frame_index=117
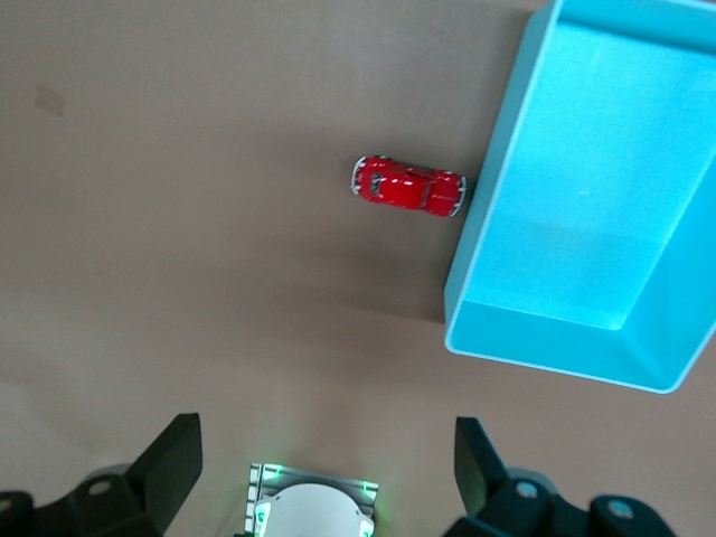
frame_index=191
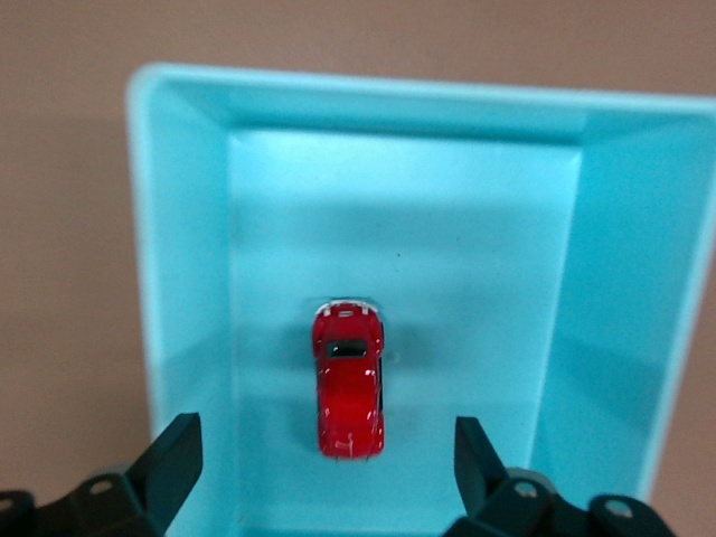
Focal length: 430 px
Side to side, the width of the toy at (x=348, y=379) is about 0.04 m.
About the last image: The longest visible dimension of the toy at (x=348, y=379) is 0.10 m.
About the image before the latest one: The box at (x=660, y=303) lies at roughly 0.46 m from the camera.
